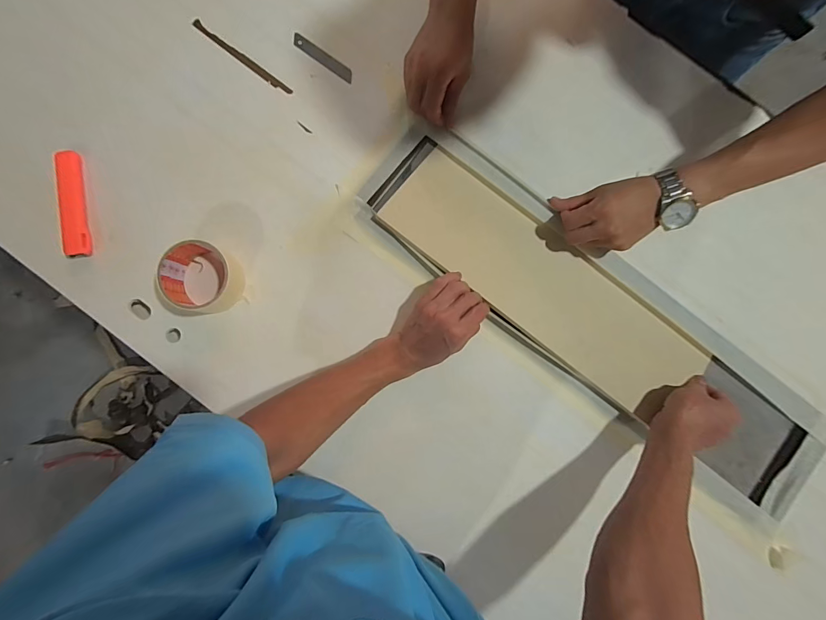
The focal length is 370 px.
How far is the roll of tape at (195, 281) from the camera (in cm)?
46.6
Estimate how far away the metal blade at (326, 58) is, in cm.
52.4
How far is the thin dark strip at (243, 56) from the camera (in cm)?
52.2
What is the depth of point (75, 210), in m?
0.475
